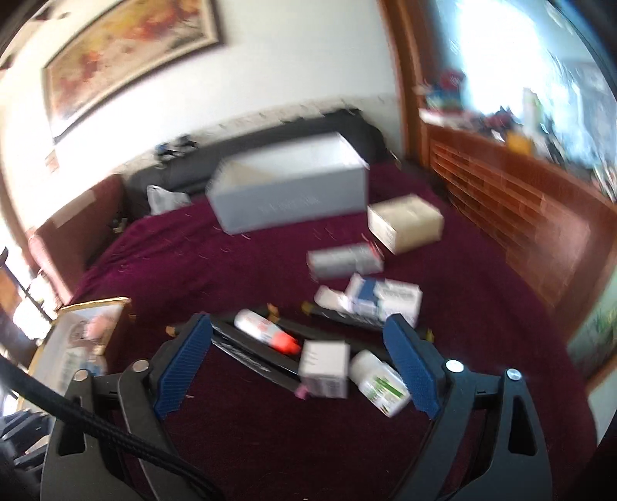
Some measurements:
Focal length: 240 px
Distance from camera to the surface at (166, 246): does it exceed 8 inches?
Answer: Yes
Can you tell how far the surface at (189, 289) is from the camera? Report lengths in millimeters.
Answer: 352 millimeters
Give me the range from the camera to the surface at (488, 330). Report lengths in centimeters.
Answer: 19.1 centimeters
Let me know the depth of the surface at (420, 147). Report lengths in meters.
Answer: 1.206 meters
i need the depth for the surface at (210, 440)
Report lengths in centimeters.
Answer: 16.0 centimeters
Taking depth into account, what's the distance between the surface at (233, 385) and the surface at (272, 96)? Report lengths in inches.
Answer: 65.7 inches
